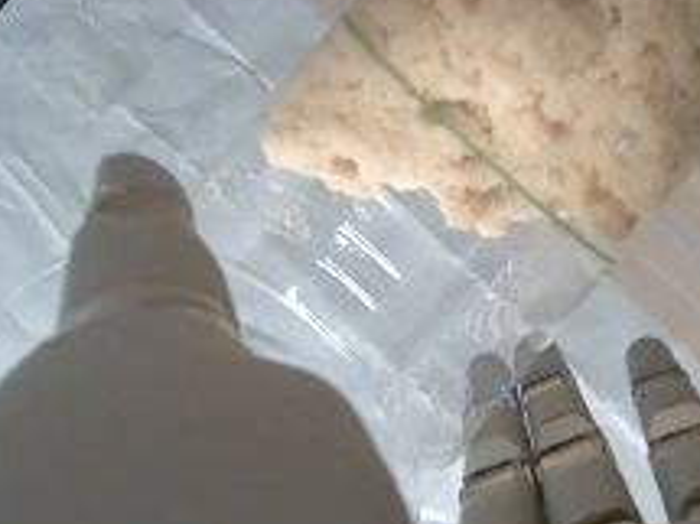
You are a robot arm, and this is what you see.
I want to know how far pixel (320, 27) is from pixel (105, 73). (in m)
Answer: About 0.245 meters.
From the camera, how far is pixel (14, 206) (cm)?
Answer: About 84.8 centimeters.
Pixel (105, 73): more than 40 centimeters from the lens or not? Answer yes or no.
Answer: Yes.
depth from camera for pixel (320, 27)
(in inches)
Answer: About 29.0 inches.
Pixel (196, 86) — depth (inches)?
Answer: About 30.8 inches.
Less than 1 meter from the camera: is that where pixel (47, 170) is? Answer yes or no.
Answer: Yes.
